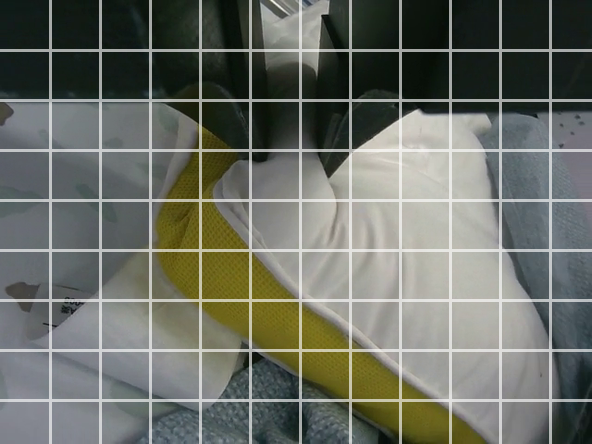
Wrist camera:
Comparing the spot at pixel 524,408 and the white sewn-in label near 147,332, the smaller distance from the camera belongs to the white sewn-in label near 147,332.
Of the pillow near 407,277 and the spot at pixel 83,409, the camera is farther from the pillow near 407,277.
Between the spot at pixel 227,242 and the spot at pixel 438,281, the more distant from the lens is the spot at pixel 438,281.
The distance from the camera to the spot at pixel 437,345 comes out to 12.2 centimeters.
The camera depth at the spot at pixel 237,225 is 10.8 centimeters.
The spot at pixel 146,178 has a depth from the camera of 15.4 centimeters.
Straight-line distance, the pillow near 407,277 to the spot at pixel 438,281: 1.5 centimeters.
